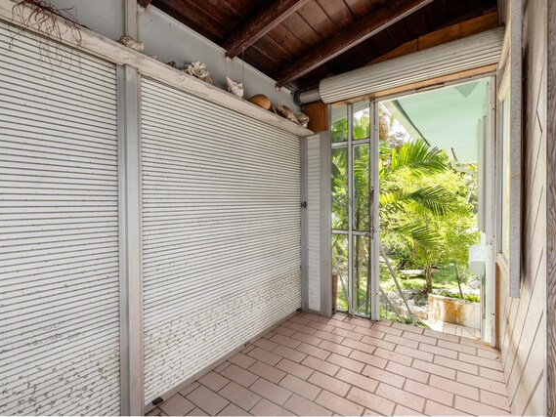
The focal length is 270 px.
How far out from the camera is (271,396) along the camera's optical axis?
2.01 metres

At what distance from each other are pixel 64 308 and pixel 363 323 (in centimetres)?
291

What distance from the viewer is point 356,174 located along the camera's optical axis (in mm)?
3332

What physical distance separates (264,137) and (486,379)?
2974mm

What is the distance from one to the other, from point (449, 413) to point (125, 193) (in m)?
2.63

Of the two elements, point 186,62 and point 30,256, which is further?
point 186,62

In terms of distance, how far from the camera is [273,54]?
281 cm

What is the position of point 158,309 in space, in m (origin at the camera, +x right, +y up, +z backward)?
(-0.86, -0.73, -1.92)

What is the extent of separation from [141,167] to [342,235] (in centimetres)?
249

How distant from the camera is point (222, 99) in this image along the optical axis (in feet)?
7.58

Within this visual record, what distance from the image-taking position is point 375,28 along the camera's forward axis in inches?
92.0

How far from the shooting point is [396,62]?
267cm

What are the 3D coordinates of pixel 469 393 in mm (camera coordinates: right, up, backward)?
(1446, -1394, -2008)

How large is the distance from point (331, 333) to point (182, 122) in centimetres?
262

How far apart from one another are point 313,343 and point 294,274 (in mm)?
898

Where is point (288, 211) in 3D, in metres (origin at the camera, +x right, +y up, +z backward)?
(0.14, -0.04, -3.38)

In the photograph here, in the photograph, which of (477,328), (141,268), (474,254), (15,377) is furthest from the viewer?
(477,328)

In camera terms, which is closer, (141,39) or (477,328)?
(141,39)

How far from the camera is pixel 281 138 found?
10.7 ft

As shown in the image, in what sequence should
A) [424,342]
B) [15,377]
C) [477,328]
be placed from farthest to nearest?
[477,328], [424,342], [15,377]

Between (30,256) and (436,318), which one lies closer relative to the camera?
(30,256)

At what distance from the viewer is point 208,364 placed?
7.58 feet

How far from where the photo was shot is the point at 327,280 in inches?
135
